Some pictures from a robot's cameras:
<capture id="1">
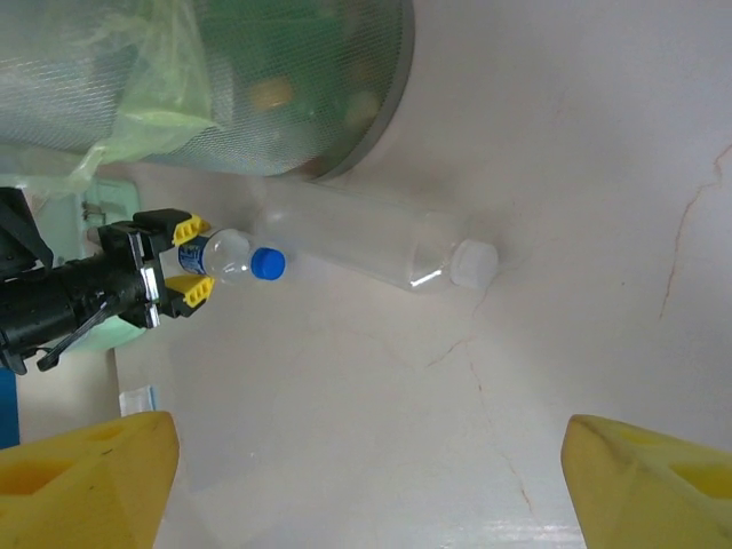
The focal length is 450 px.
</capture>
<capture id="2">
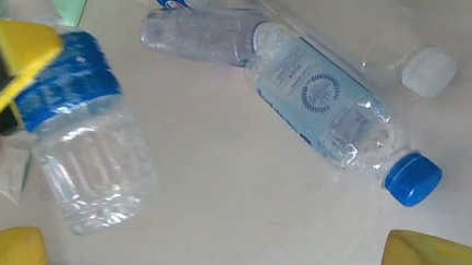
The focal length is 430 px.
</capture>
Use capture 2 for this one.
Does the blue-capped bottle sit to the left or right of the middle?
Right.

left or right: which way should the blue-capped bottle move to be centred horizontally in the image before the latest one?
Right.

